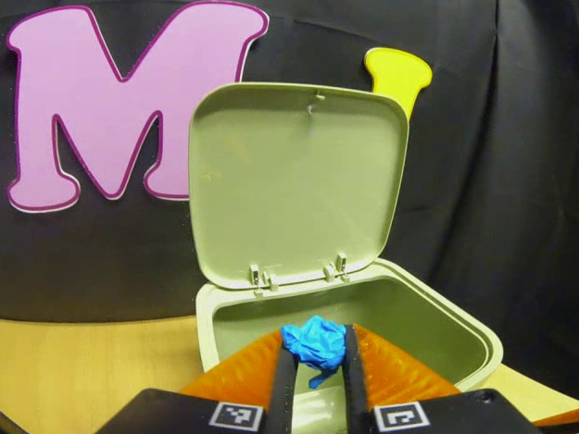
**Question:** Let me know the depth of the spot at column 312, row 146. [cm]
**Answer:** 22.2 cm

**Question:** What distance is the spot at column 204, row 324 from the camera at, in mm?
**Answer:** 210 mm

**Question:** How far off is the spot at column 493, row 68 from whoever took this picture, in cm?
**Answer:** 49.7 cm

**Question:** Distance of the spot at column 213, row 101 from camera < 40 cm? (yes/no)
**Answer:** yes

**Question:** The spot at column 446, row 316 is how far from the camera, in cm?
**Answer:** 22.1 cm

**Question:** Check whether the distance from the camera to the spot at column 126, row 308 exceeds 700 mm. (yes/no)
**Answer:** no

